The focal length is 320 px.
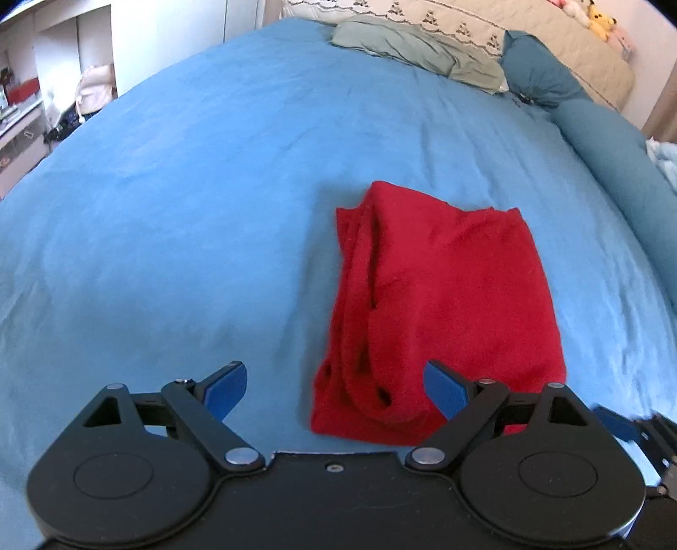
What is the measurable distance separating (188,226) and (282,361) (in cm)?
16.0

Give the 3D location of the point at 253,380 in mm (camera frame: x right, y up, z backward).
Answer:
(-58, -62, -205)

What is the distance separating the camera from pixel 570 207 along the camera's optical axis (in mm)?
476

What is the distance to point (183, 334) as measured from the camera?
0.691 ft

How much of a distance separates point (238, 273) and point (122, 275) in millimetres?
108

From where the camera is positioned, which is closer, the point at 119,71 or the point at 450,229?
the point at 450,229

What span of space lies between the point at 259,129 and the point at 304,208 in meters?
0.181

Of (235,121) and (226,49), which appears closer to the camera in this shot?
(235,121)

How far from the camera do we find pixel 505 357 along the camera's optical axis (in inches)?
9.61

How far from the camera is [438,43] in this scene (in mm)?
798

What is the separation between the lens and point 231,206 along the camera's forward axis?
0.960ft

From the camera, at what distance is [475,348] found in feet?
0.804

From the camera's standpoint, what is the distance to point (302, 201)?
316 millimetres

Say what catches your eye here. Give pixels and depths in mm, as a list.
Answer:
- red garment (440,305): 261 mm

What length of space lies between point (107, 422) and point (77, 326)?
0.188 meters

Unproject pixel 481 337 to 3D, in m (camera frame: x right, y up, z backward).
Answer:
(0.127, -0.042, -0.252)

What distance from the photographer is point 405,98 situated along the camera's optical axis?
588 mm

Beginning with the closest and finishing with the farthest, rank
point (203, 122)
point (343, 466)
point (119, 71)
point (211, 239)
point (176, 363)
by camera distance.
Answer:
point (343, 466), point (176, 363), point (211, 239), point (203, 122), point (119, 71)
